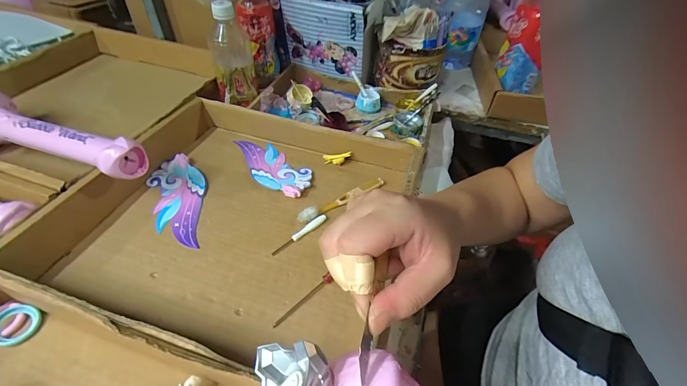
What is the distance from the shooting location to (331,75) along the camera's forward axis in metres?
0.630

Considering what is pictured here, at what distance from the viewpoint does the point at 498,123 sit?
2.078 ft

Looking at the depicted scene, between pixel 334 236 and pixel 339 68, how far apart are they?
1.630ft

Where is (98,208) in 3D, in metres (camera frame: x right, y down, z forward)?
(-0.302, 0.020, 0.396)

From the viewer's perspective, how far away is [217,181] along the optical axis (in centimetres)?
46.8

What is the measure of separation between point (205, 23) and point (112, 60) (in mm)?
265

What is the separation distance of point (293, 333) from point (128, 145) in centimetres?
27.9

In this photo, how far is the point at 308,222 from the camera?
0.409m

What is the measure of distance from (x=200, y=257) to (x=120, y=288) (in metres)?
0.083

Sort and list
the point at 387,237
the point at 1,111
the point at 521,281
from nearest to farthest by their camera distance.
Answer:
the point at 387,237
the point at 1,111
the point at 521,281

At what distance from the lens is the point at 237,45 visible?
1.729 ft

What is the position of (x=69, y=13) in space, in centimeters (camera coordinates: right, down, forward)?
(-61.1, -40.1, 71.9)

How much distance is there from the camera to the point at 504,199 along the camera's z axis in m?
0.314

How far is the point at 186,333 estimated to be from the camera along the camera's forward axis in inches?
12.45

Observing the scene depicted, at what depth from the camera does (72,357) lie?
0.293 m

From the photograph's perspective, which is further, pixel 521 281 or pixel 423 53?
pixel 521 281

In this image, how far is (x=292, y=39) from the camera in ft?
1.965

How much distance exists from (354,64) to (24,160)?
1.774ft

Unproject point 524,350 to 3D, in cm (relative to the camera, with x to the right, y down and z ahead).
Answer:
(18.2, 15.9, 32.5)

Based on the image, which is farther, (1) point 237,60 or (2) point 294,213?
(1) point 237,60

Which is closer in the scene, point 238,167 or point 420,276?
point 420,276

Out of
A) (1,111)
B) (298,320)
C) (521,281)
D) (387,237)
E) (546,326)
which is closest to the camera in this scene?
(387,237)

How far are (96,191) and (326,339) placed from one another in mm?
325
